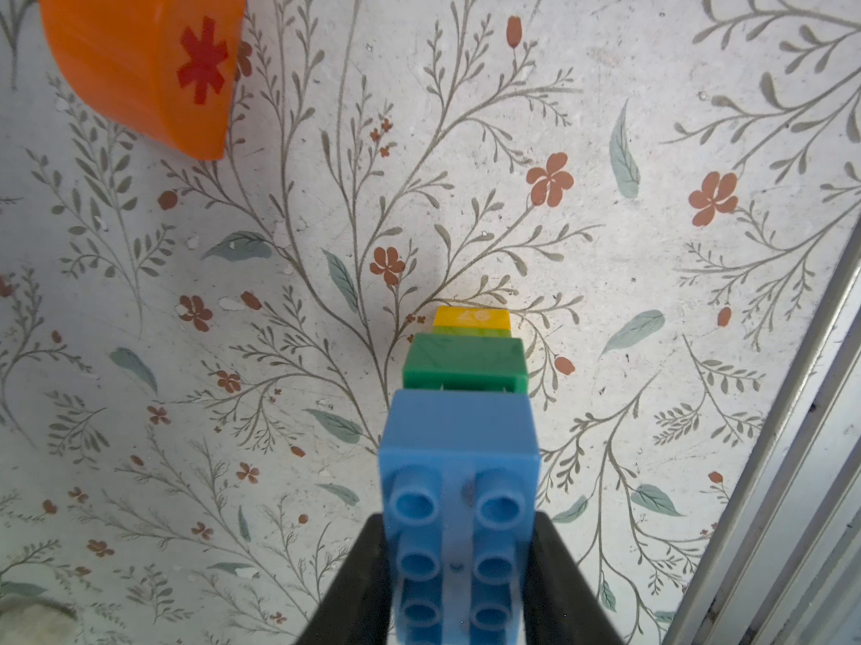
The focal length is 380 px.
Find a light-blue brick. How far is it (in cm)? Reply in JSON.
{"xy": [461, 442], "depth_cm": 7.5}
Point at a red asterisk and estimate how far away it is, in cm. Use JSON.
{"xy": [200, 72], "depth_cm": 11.9}
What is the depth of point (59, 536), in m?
0.24
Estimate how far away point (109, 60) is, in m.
0.10
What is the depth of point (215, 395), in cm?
19.1
